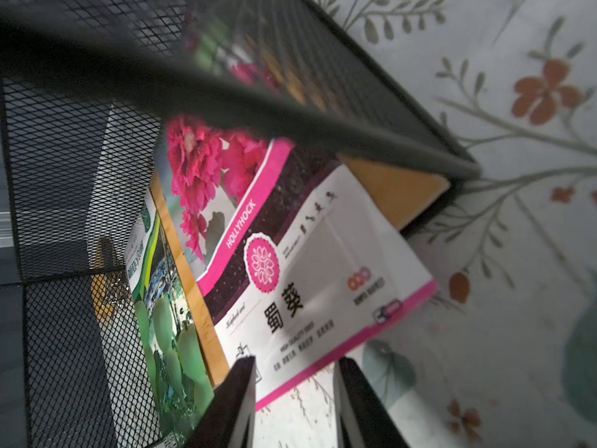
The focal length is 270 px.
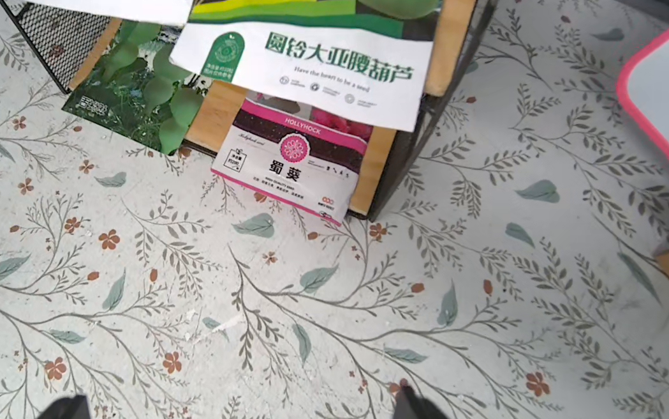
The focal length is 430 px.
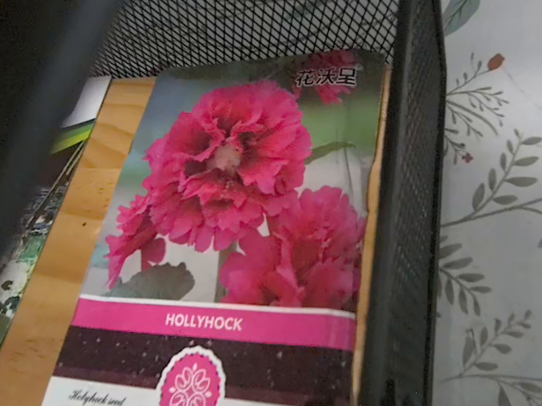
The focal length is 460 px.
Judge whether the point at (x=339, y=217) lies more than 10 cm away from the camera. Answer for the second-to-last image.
Yes.
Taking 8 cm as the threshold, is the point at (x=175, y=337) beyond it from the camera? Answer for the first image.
Yes.
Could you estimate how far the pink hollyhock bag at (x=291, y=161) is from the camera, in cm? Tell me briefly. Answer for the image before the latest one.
Somewhere near 35.1 cm.
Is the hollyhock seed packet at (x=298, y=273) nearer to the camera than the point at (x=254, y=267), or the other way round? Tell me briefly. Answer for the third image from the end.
The hollyhock seed packet at (x=298, y=273) sits closer.
